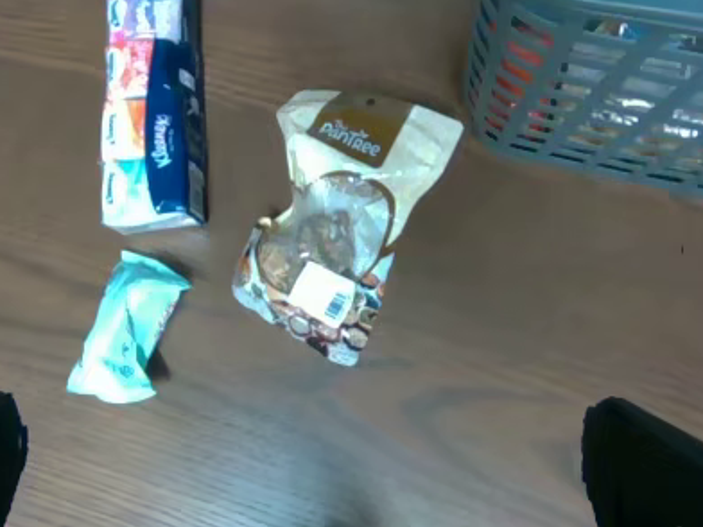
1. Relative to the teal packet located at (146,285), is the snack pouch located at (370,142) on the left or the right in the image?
Right
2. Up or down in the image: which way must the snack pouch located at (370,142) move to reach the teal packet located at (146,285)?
Down
